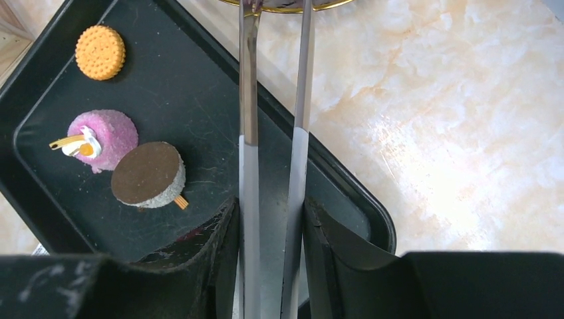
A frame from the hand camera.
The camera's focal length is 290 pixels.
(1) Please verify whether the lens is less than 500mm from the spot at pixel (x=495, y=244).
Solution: Yes.
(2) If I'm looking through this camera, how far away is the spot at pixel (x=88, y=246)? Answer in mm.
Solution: 275
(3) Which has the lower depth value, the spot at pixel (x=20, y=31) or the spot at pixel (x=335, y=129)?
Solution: spot at pixel (x=335, y=129)
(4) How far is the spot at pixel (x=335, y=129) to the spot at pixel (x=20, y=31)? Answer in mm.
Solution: 312
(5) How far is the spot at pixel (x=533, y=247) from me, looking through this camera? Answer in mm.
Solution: 202
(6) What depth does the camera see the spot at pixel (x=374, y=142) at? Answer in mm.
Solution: 223
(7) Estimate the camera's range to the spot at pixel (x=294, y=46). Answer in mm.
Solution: 234
